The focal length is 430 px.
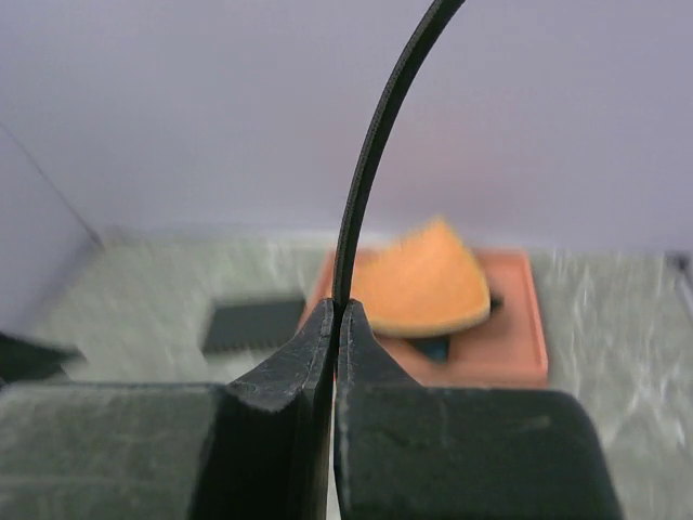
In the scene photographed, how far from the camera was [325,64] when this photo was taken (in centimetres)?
58.6

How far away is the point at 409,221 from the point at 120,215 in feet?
2.120

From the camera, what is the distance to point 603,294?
618 millimetres

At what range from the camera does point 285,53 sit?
58.7 cm

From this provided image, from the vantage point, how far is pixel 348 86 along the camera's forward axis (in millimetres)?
604

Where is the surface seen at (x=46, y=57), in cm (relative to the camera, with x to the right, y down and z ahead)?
(-49.0, -31.8, 67.0)

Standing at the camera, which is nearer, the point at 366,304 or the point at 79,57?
the point at 366,304

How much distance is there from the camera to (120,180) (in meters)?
0.860

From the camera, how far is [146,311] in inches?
28.38

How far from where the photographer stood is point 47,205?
87.5 cm

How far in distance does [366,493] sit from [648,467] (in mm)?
578

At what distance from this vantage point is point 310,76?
1.987 ft

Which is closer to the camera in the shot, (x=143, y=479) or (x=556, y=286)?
(x=143, y=479)

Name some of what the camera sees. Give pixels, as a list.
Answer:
- thin black cable (344, 260)

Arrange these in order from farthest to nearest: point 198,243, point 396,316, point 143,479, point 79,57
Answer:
point 198,243 > point 79,57 > point 396,316 > point 143,479

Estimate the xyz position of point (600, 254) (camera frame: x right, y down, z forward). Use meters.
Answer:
(0.388, -0.006, 0.669)

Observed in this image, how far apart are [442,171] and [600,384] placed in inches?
14.66

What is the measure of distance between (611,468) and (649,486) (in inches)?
1.42
